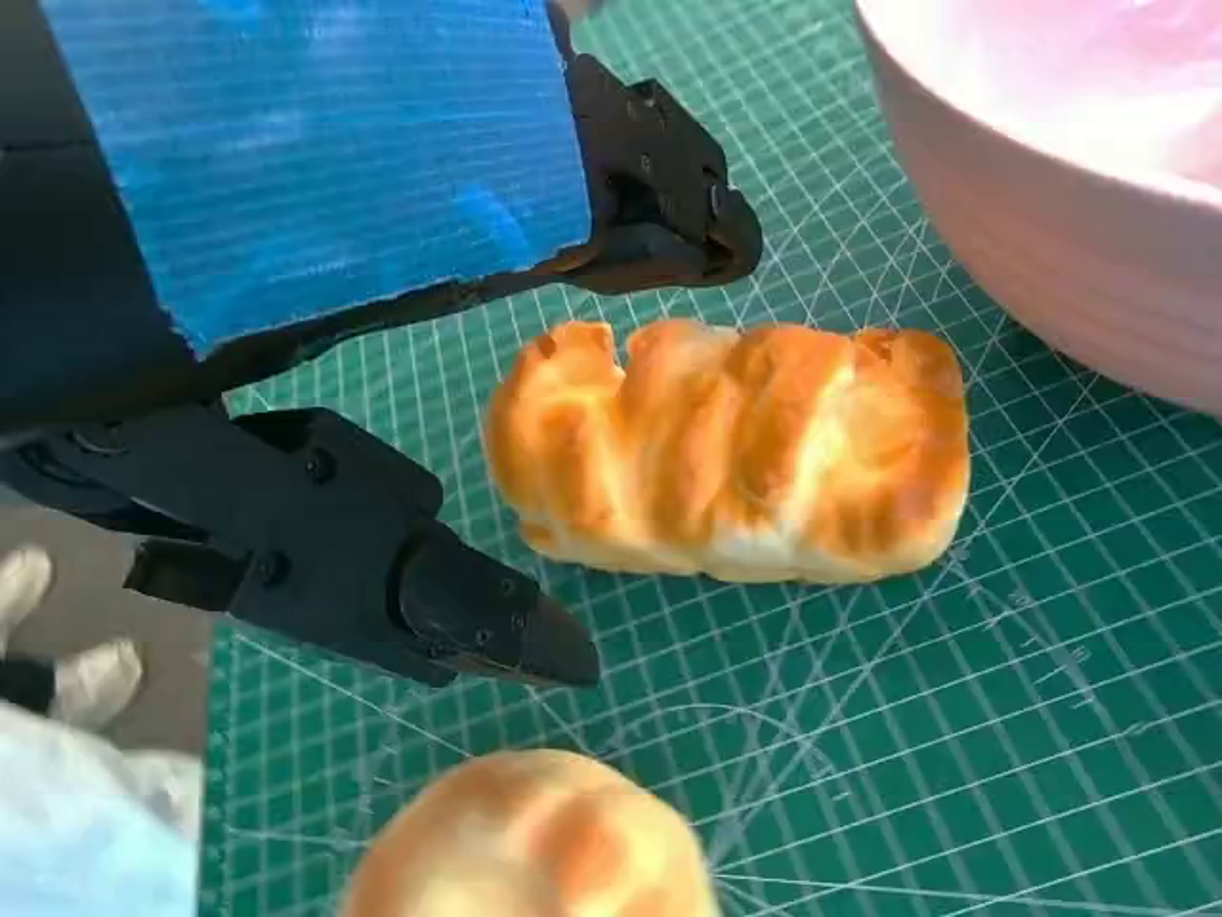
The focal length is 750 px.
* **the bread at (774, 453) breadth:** 6 cm
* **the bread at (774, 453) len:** 11 cm
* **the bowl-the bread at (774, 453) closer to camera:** The bowl
